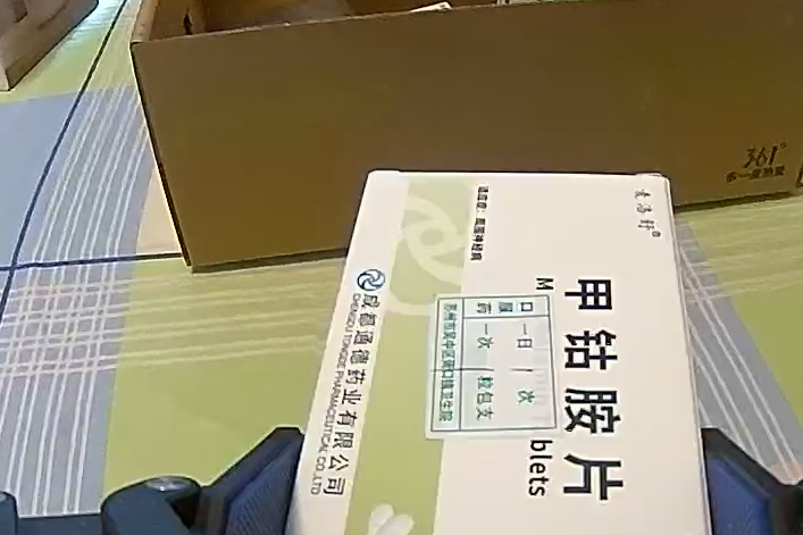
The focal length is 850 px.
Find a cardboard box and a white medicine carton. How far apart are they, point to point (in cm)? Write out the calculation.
Cardboard box: pixel (702, 86), depth ≈ 39.7 cm
White medicine carton: pixel (501, 476), depth ≈ 13.5 cm
Gap across the image ≈ 14.8 cm
Depth gap = 39.7 - 13.5 = 26.2 cm
Total distance = √(gap across the image² + depth gap²) = √(14.8² + 26.2²) = 30.1 cm
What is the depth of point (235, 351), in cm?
37.0
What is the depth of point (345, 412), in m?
0.14
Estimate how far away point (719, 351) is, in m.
0.38
